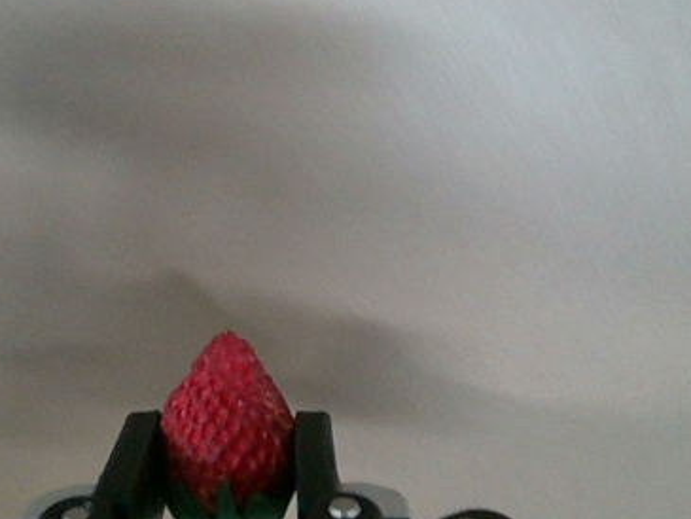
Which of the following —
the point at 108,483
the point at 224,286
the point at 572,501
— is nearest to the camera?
the point at 108,483

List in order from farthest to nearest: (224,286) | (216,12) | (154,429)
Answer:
(224,286)
(216,12)
(154,429)

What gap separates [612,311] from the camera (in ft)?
0.67

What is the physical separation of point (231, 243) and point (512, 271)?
2.92 inches

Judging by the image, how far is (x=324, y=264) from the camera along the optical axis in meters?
0.20

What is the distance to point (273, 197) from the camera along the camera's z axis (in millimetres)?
190

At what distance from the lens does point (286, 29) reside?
178 mm

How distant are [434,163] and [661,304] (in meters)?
0.07

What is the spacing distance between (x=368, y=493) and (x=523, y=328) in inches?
2.33

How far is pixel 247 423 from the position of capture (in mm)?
142

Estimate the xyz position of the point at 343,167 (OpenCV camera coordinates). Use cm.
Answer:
(-0.1, -2.4, 18.8)

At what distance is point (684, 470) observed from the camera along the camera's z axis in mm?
217

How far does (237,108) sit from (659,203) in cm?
11.1

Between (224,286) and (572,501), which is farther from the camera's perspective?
(572,501)

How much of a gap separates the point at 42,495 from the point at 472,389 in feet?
0.41

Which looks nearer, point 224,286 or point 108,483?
point 108,483

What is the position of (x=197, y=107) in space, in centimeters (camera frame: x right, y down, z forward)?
(-3.8, -3.9, 18.2)

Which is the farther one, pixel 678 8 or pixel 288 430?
pixel 678 8

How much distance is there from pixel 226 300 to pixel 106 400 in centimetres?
4.6

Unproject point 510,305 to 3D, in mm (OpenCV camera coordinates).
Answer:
(43, 12, 201)

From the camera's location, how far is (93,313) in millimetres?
197

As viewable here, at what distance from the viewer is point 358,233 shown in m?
0.19

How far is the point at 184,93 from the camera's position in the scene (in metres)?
0.18
